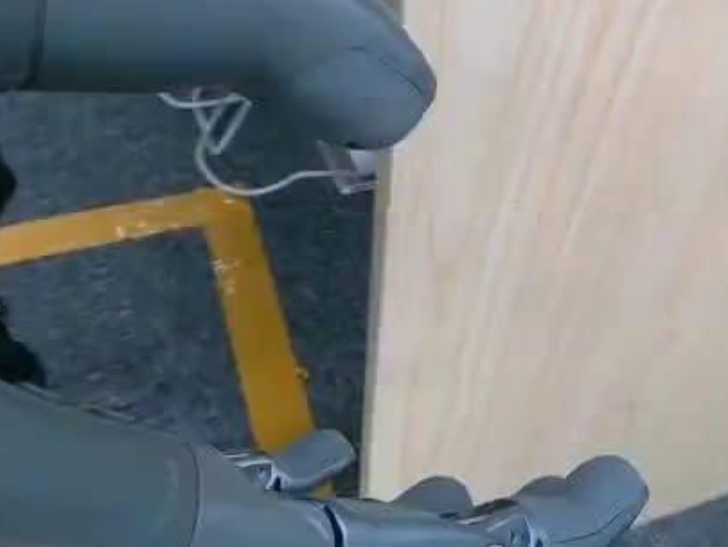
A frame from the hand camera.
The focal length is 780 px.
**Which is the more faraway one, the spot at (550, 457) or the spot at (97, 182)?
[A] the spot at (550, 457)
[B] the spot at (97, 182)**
B

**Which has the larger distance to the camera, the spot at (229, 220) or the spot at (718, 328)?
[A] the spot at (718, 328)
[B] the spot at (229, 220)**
B

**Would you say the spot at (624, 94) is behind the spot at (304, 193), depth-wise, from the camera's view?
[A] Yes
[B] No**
B

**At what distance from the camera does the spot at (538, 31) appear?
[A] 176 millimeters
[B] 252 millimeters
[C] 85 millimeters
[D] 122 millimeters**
B

